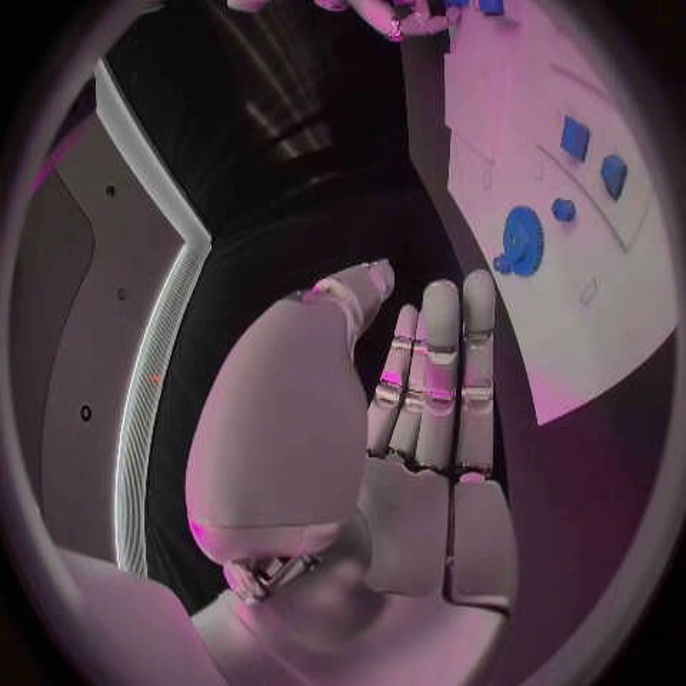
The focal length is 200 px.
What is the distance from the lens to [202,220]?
1.336 metres

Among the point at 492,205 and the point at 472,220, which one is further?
the point at 472,220

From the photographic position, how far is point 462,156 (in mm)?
239

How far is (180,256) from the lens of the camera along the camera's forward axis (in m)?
1.140

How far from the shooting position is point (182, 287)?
3.658 feet

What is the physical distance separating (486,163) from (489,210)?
54mm

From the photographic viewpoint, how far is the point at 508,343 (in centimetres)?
22.7

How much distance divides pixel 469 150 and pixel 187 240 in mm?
1837

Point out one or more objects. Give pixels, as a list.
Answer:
- blue gear (522, 233)

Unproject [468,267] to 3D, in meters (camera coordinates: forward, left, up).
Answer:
(0.340, -0.249, 0.124)

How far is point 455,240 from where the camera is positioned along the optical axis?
387 millimetres

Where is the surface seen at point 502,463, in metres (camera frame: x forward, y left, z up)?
(0.235, -0.259, -0.158)

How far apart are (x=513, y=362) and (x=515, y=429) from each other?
8.1cm

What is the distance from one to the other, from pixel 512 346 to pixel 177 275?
70.44 inches

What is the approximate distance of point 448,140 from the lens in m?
0.274

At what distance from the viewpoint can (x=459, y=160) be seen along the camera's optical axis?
25.3cm
